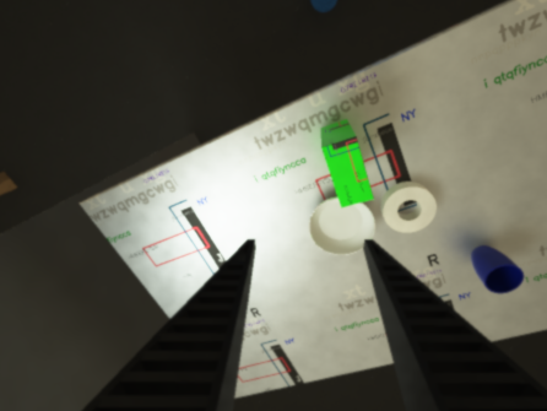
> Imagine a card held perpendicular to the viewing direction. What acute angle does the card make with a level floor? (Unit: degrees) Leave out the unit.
28
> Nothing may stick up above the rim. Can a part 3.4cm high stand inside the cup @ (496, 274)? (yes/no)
yes
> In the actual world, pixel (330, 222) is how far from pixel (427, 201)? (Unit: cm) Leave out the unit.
13.6
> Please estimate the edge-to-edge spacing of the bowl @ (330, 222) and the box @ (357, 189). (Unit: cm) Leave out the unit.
2.3
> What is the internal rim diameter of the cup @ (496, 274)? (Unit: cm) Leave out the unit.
4.5
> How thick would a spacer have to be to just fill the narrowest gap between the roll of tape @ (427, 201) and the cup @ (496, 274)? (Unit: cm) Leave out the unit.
8.9
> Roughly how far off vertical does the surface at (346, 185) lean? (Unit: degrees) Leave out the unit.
90
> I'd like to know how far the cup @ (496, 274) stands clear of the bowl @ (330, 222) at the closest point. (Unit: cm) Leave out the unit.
15.1
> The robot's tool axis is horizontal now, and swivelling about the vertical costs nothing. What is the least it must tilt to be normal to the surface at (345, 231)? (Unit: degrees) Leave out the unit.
90
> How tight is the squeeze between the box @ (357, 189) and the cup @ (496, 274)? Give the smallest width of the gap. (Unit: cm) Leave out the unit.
20.9
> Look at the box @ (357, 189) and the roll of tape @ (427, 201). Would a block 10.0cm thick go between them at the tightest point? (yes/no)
no
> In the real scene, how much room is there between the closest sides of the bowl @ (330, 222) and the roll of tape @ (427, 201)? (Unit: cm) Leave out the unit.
1.4
